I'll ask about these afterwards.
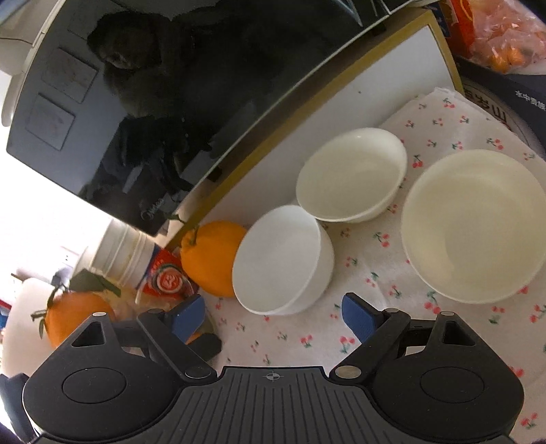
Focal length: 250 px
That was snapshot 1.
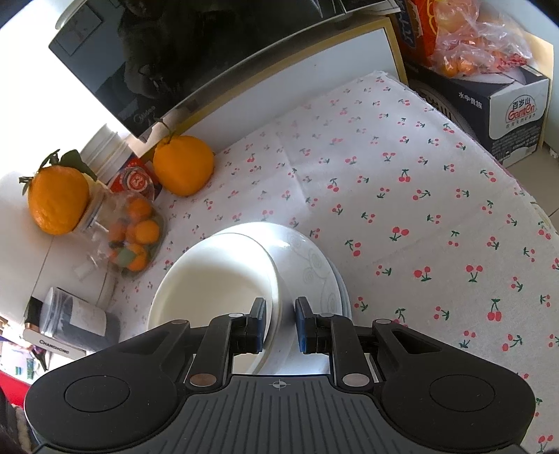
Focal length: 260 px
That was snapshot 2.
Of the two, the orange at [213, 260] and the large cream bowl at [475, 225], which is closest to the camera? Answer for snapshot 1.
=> The large cream bowl
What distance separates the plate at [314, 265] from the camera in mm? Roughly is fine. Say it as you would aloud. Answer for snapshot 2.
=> One hundred fifty-four millimetres
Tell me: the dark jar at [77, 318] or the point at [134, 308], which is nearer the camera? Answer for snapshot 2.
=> The dark jar at [77, 318]
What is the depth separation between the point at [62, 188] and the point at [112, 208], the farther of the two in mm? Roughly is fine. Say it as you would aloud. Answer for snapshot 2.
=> Seventy-three millimetres
